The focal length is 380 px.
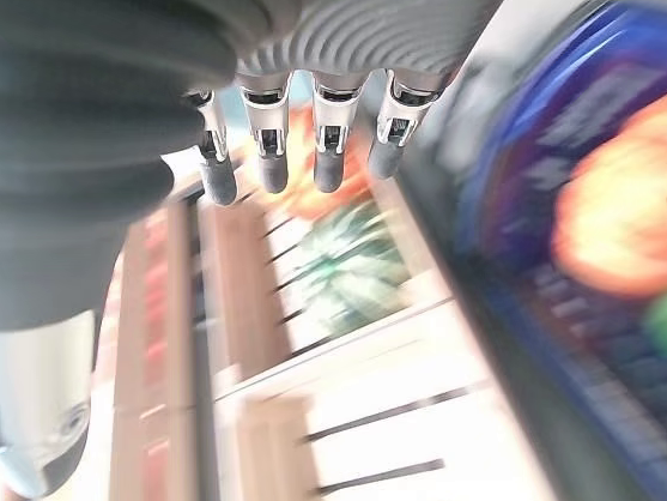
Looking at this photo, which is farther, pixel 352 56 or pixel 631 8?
pixel 631 8

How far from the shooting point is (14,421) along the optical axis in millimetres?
59

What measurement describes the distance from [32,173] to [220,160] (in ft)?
0.380

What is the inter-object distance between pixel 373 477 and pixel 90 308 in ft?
2.033

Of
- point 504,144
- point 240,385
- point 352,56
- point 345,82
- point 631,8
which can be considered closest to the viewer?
point 352,56

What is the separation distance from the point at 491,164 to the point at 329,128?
0.370 m

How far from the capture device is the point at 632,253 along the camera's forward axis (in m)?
0.405

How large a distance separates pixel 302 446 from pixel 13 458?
625mm

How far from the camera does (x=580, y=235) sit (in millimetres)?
433

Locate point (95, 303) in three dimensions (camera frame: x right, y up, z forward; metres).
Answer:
(-0.040, -0.009, 0.061)

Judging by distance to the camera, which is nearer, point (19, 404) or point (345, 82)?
point (19, 404)

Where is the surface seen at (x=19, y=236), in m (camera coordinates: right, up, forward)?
(-0.040, 0.002, 0.046)

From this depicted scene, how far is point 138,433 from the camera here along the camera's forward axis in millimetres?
505

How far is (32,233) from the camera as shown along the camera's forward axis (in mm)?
46

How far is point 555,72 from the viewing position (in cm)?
41.6

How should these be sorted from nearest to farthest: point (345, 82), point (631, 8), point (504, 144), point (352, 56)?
point (352, 56)
point (345, 82)
point (631, 8)
point (504, 144)

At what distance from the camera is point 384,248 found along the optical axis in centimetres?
55.0

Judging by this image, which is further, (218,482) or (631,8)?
(218,482)

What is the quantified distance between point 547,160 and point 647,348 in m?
0.225

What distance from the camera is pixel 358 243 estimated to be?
58.4cm

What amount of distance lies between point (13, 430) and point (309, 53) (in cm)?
9.0

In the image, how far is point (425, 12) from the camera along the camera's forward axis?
7.6 centimetres

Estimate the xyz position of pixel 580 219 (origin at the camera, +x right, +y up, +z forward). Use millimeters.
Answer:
(257, 31, 431)
